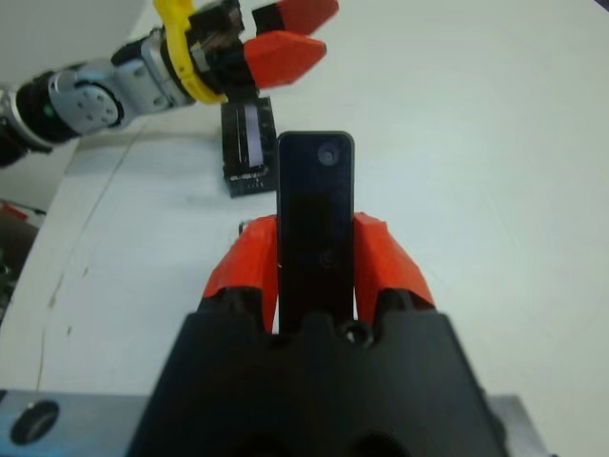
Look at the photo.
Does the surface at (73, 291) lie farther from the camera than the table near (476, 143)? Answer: no
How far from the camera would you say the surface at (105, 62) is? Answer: 0.241 metres
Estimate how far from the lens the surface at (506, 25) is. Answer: 0.420 metres
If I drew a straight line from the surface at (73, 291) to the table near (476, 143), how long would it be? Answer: 0.398 metres
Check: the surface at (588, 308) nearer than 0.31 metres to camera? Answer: yes
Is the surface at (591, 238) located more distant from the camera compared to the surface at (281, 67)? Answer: yes
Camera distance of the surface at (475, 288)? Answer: 0.219 metres
